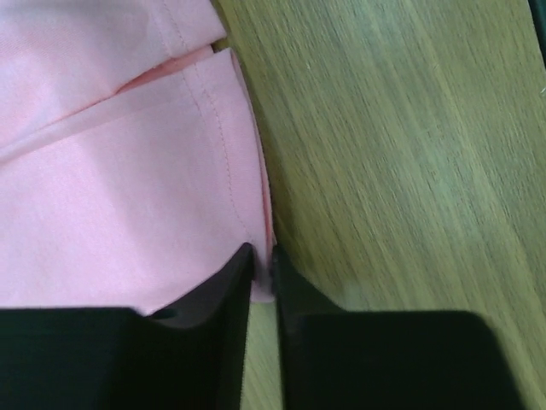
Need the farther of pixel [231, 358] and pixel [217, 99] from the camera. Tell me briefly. Pixel [217, 99] is further away.
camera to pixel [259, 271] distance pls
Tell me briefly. That's 155 mm.
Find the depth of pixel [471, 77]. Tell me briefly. Estimated at 126 mm.
